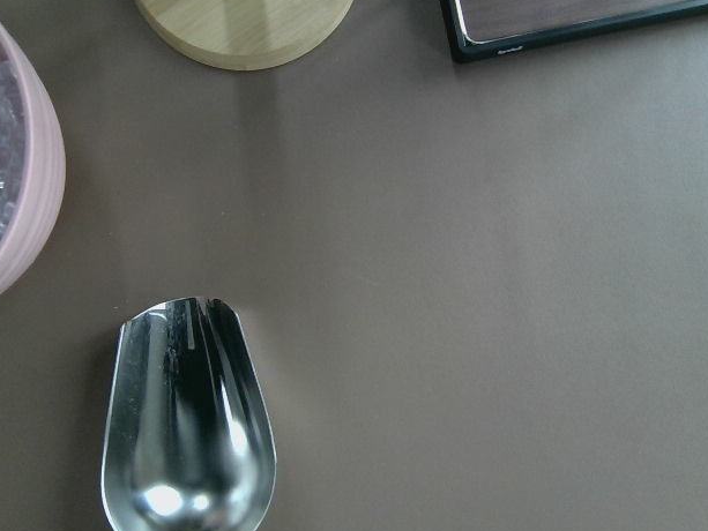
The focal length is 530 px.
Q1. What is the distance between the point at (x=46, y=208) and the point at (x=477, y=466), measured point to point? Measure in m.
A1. 0.290

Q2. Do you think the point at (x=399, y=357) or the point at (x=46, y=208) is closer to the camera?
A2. point at (x=46, y=208)

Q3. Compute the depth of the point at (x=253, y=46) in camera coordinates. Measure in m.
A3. 0.335

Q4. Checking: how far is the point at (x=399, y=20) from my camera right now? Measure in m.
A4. 0.346

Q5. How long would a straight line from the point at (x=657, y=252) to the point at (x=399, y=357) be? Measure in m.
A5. 0.179

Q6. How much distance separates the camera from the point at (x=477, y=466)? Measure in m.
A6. 0.337

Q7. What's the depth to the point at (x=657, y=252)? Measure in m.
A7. 0.342

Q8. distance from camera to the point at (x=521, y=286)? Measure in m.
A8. 0.341

